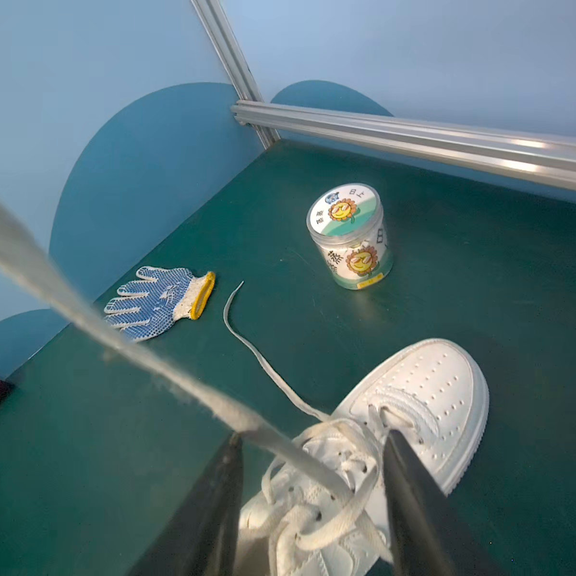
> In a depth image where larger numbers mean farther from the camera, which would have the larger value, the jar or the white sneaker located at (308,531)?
The jar.
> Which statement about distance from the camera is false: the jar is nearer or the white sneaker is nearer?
The jar is nearer.
